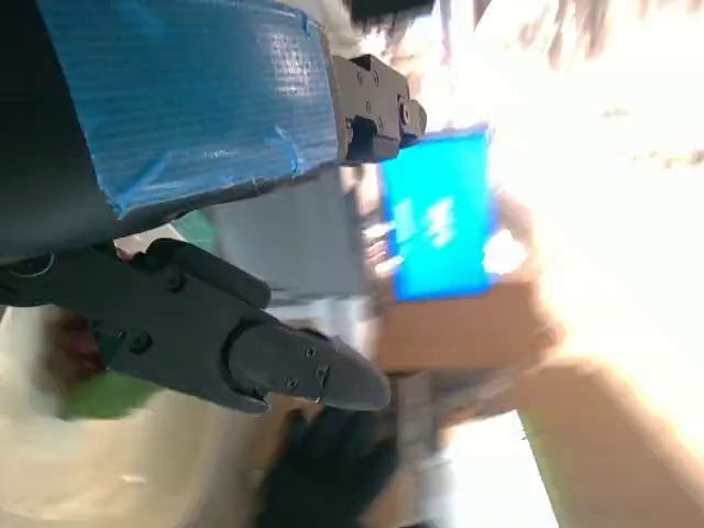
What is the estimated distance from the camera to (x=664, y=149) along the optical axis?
2.668 metres

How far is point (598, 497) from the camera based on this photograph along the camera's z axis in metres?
1.741

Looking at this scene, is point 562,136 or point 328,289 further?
point 562,136

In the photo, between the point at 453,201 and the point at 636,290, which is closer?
the point at 453,201

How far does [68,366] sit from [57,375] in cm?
1.1

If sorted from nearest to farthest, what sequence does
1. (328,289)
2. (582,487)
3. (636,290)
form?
(328,289), (582,487), (636,290)

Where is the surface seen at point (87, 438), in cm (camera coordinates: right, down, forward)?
(-18.8, 12.3, 30.5)

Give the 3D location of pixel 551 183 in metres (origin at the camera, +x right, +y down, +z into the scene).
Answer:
(1.302, -0.542, 2.780)

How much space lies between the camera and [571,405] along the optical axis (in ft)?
6.778

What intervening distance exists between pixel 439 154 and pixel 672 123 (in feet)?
7.231

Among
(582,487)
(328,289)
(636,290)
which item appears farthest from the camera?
(636,290)

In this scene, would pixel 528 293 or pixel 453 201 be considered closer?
pixel 453 201

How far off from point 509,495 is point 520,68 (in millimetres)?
2476

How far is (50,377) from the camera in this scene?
279 millimetres

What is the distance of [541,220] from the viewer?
2.787 metres

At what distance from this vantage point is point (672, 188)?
265.6cm

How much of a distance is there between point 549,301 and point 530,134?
3.566ft

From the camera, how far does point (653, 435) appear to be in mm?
1939

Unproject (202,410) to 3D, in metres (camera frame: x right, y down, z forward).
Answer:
(-0.137, 0.134, 0.399)

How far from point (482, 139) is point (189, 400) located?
48.49 inches

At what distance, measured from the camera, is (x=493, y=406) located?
2043 mm

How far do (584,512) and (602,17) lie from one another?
111.18 inches

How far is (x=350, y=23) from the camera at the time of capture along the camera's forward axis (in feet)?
6.701
